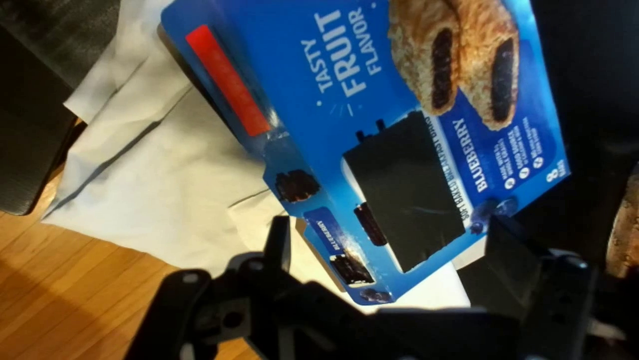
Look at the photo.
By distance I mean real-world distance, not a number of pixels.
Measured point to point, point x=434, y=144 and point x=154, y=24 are 6 in apart.
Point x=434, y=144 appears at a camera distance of 8 in.
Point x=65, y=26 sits 8 in from the camera.
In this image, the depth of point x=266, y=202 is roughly 9 in.
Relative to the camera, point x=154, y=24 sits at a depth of 7 in.
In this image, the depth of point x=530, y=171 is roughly 9 in.
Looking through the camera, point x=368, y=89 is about 7 in away.
